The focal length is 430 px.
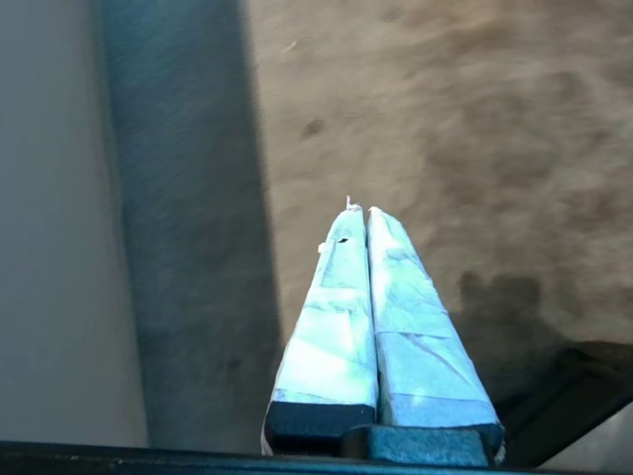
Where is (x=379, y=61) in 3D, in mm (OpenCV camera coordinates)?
(82, -228, 554)

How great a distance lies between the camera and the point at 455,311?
1.834 feet

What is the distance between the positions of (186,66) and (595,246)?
22.95 inches

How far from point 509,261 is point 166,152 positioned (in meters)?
0.474

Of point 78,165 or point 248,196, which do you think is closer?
point 78,165

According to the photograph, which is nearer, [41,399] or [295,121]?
[41,399]

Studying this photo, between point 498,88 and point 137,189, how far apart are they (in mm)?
491

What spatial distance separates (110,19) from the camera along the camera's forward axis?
574mm

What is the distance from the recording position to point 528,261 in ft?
1.806

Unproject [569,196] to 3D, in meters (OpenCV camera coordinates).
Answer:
(0.326, -0.053, 0.544)

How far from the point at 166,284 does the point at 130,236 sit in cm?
8.2

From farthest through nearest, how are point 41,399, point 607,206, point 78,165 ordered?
point 607,206
point 78,165
point 41,399

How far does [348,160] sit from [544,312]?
0.324 meters

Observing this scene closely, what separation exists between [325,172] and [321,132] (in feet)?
0.173

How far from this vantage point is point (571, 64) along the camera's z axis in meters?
0.538

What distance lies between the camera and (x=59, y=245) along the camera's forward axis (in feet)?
1.036

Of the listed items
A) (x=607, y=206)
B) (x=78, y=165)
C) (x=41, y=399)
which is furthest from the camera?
(x=607, y=206)

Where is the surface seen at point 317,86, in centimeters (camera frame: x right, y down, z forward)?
(0.2, -19.6, 56.0)

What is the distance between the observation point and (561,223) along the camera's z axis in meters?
0.546

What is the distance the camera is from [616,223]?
0.541 meters

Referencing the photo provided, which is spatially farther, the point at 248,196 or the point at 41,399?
the point at 248,196

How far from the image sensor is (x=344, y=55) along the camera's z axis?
1.827 ft

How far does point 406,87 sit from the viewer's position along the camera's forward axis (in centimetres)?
55.3
